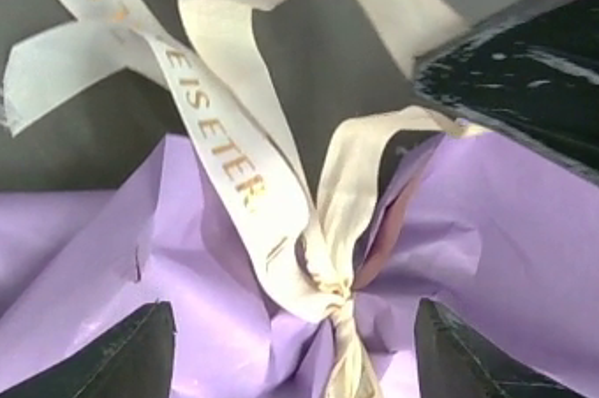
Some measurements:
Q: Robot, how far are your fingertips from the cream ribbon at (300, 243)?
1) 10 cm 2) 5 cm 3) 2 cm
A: 1
